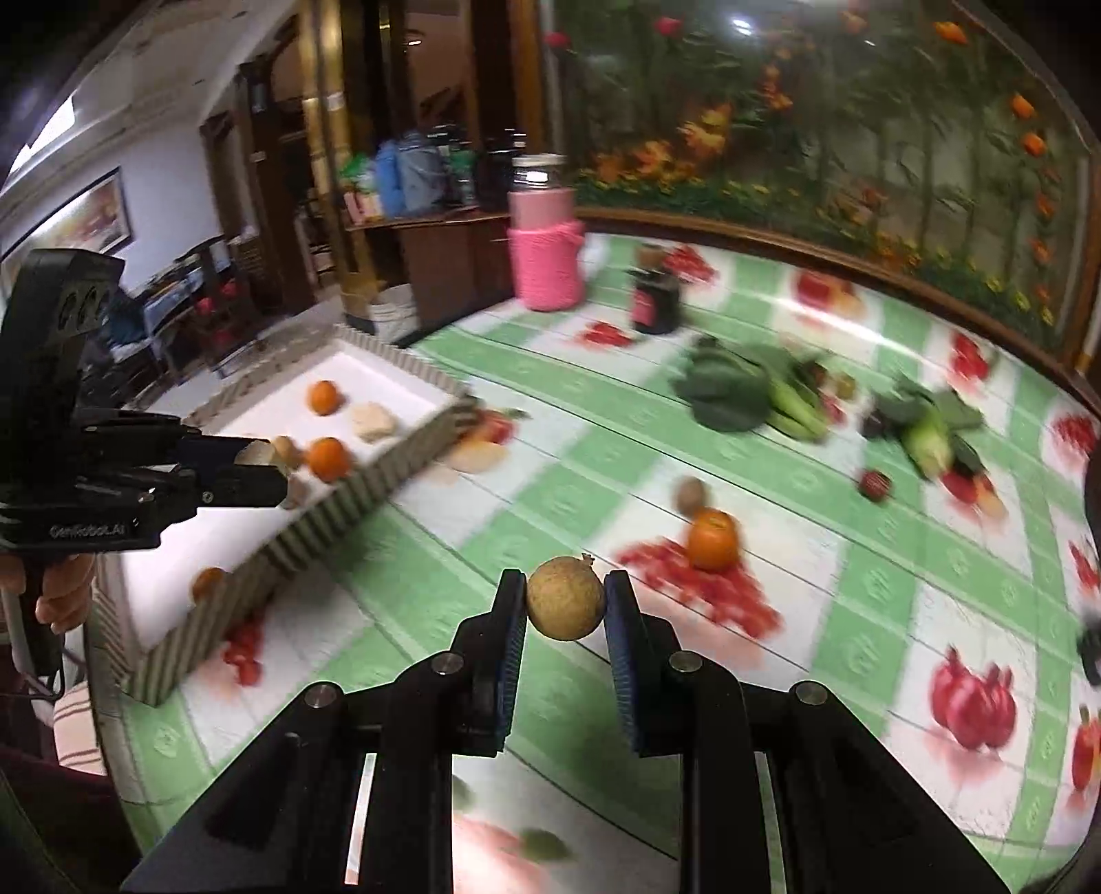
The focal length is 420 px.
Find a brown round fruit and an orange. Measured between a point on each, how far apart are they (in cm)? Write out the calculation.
Brown round fruit: at (563, 588), depth ≈ 10.8 cm
Orange: at (327, 457), depth ≈ 25.9 cm
Difference in the image plane ≈ 16.7 cm
Depth difference = 25.9 - 10.8 = 15.1 cm
Straight-line distance = √(difference in the image plane² + depth difference²) = √(16.7² + 15.1²) = 22.5 cm
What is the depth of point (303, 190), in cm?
303.2
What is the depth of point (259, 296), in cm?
295.5
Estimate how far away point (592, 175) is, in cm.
113.4
